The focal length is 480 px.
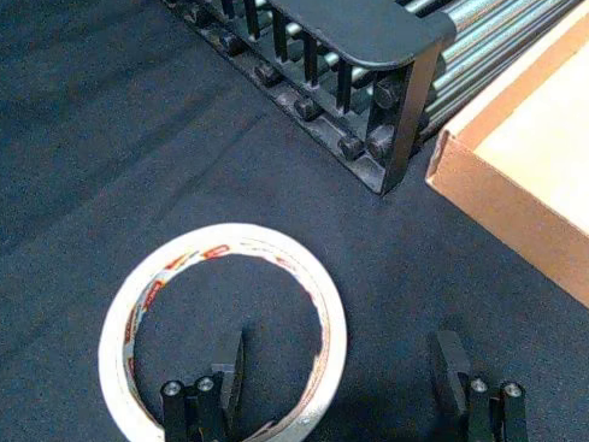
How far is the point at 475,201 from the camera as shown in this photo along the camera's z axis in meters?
0.203

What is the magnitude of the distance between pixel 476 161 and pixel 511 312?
0.063m

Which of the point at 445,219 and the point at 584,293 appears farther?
the point at 445,219

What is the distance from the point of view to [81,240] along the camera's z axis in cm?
21.7

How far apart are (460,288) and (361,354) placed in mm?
50

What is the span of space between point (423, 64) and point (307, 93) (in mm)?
87

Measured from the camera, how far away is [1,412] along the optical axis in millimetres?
182

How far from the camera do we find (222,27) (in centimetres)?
27.1

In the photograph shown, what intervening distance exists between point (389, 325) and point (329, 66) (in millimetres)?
137

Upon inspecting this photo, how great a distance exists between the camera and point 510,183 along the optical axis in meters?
0.178

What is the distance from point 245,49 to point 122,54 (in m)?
0.073

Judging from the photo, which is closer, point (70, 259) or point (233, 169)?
point (70, 259)

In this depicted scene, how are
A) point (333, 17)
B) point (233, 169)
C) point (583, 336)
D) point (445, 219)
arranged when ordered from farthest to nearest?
point (233, 169)
point (445, 219)
point (583, 336)
point (333, 17)

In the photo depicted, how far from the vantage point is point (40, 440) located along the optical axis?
0.177 m

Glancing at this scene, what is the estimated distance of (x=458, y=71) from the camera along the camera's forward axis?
0.193 meters

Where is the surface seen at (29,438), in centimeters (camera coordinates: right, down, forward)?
(-9.5, 7.8, 17.7)

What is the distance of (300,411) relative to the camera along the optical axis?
16.7 centimetres

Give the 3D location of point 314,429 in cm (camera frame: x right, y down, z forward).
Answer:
(0.8, 7.5, 17.3)

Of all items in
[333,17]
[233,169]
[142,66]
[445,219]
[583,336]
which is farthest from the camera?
[142,66]

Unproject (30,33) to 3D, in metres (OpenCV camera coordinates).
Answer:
(-0.160, -0.114, 0.291)

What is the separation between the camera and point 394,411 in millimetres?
174

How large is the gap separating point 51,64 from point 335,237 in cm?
19.7

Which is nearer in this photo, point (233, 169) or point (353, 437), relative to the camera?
point (353, 437)
